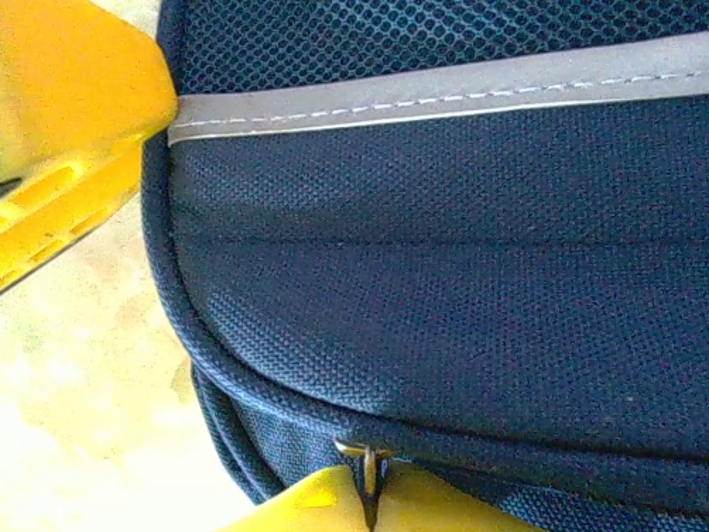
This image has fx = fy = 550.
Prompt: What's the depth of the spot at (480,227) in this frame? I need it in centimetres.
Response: roughly 9.4cm

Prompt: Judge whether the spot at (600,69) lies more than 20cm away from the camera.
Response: no

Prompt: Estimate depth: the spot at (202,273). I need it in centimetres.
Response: roughly 10.3cm

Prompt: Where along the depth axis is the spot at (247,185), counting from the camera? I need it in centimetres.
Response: roughly 10.6cm

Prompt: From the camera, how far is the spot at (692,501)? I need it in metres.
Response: roughly 0.066m

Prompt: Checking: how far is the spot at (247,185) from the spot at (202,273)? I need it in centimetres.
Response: roughly 1.9cm

